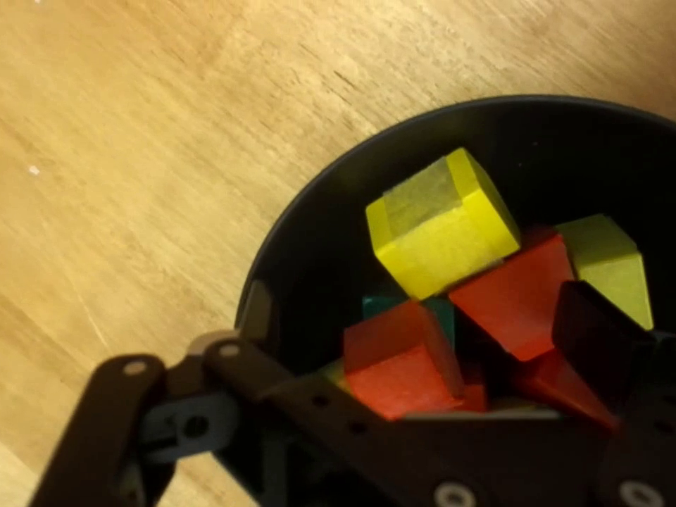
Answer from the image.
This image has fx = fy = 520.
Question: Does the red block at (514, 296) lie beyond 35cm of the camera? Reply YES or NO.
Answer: NO

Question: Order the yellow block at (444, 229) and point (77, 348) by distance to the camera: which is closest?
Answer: the yellow block at (444, 229)

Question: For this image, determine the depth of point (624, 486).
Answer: about 7.0cm

